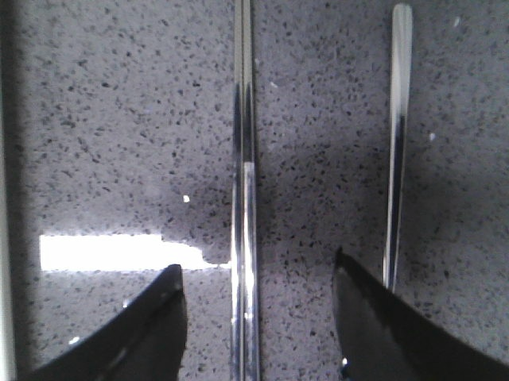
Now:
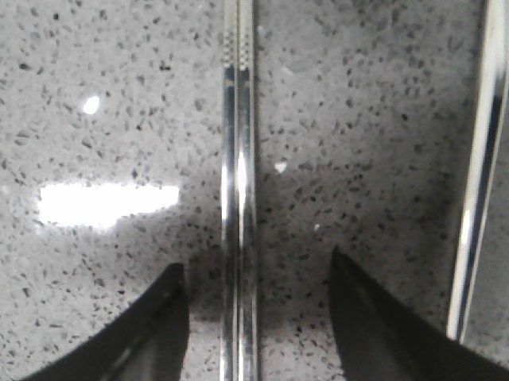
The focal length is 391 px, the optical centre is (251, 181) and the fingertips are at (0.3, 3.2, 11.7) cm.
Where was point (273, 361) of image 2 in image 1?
[268, 288]
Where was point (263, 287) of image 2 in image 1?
[261, 232]
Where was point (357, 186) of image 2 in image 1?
[321, 159]
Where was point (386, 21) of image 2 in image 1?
[333, 55]
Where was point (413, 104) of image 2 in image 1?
[353, 105]
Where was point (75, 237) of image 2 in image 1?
[131, 199]
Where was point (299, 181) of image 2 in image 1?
[283, 156]
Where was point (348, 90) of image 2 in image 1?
[312, 97]
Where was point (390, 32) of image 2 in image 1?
[336, 61]
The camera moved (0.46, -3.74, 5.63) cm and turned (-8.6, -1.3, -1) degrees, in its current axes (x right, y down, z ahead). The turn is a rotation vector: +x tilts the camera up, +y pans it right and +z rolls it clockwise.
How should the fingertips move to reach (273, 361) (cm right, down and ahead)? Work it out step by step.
In image 1: (268, 288)
Lens distortion: small
Corrected for the turn = (268, 288) rotated by (8.6, 1.3, 1) degrees = (275, 227)
Parallax in y = 227 - 361 = -134 px
Pixels from centre = 227 - 181 = 46 px
Depth = (focal length * move down - pixels from centre * move ahead) / parallax = (391 * (-3.74) - 46 * 5.63) / (-134) = (-1462.34 - 258.98) / (-134) = -1721.32 / (-134) = 12.8 cm
Right of the camera = (x - centre x) * depth / focal length = (273 - 251) * 12.8 / 391 = 0.7 cm
Down from the camera = (y - centre y) * depth / focal length = (361 - 181) * 12.8 / 391 = 5.9 cm
From the fingertips = (right, down, depth) - fingertips = (0.7, 5.9, 12.8) - (0.3, 3.2, 11.7) = (0.4, 2.7, 1.1) cm
Between the fingers? no
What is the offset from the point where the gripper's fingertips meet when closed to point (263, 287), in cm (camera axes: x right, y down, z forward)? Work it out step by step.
In image 1: (261, 232)
Lens distortion: small
Corrected for the turn = (261, 232) rotated by (8.6, 1.3, 1) degrees = (269, 173)
Parallax in y = 173 - 287 = -114 px
Pixels from centre = 173 - 181 = -8 px
Depth = (focal length * move down - pixels from centre * move ahead) / parallax = (391 * (-3.74) - (-8) * 5.63) / (-114) = (-1462.34 - (-45.04)) / (-114) = -1417.3 / (-114) = 12.4 cm
Right of the camera = (x - centre x) * depth / focal length = (263 - 251) * 12.4 / 391 = 0.4 cm
Down from the camera = (y - centre y) * depth / focal length = (287 - 181) * 12.4 / 391 = 3.4 cm
From the fingertips = (right, down, depth) - fingertips = (0.4, 3.4, 12.4) - (0.3, 3.2, 11.7) = (0.1, 0.2, 0.7) cm
Between the fingers? maybe
